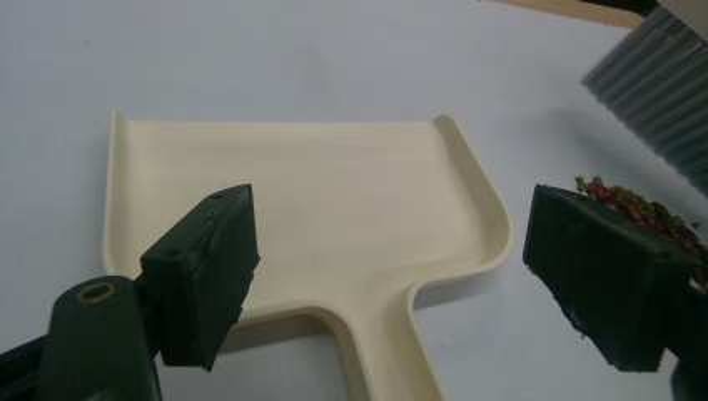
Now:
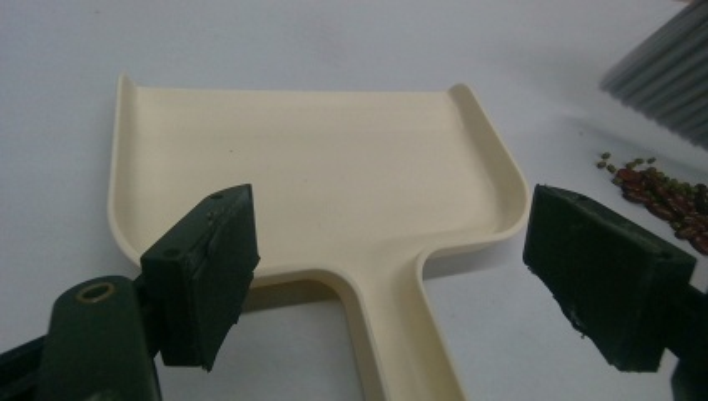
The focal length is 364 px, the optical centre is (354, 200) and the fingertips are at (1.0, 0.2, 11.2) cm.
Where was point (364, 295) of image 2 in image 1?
[356, 327]
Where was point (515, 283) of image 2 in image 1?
[501, 310]
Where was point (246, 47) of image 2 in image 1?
[237, 80]
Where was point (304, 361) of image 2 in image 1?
[298, 397]
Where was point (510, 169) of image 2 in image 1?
[493, 198]
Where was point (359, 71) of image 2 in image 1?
[347, 101]
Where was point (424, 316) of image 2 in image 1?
[415, 348]
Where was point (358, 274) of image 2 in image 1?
[349, 308]
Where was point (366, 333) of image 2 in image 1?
[359, 368]
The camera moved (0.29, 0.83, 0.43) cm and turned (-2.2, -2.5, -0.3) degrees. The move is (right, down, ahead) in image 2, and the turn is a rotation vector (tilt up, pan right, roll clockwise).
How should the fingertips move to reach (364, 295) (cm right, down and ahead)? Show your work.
In image 1: (356, 327)
Lens distortion: small
Corrected for the turn = (356, 327) rotated by (2.2, 2.5, 0.3) degrees = (371, 312)
Parallax in y = 312 − 295 = 17 px
Pixels from centre = 312 − 200 = 112 px
Depth = (focal length × move down − pixels from centre × move ahead) / parallax = (364 × 0.83 − 112 × 0.43) / 17 = (302.12 − 48.16) / 17 = 253.96 / 17 = 14.9 cm
Right of the camera = (x − centre x) × depth / focal length = (364 − 354) × 14.9 / 364 = 0.4 cm
Down from the camera = (y − centre y) × depth / focal length = (295 − 200) × 14.9 / 364 = 3.9 cm
From the fingertips = (right, down, depth) − fingertips = (0.4, 3.9, 14.9) − (1.0, 0.2, 11.2) = (-0.6, 3.7, 3.7) cm
Between the fingers? no
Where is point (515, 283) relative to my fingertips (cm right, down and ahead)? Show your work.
In image 1: (501, 310)
Lens distortion: small
Corrected for the turn = (501, 310) rotated by (2.2, 2.5, 0.3) degrees = (518, 298)
Parallax in y = 298 − 283 = 15 px
Pixels from centre = 298 − 200 = 98 px
Depth = (focal length × move down − pixels from centre × move ahead) / parallax = (364 × 0.83 − 98 × 0.43) / 15 = (302.12 − 42.14) / 15 = 259.98 / 15 = 17.3 cm
Right of the camera = (x − centre x) × depth / focal length = (515 − 354) × 17.3 / 364 = 7.7 cm
Down from the camera = (y − centre y) × depth / focal length = (283 − 200) × 17.3 / 364 = 3.9 cm
From the fingertips = (right, down, depth) − fingertips = (7.7, 3.9, 17.3) − (1.0, 0.2, 11.2) = (6.7, 3.7, 6.1) cm
Between the fingers? no
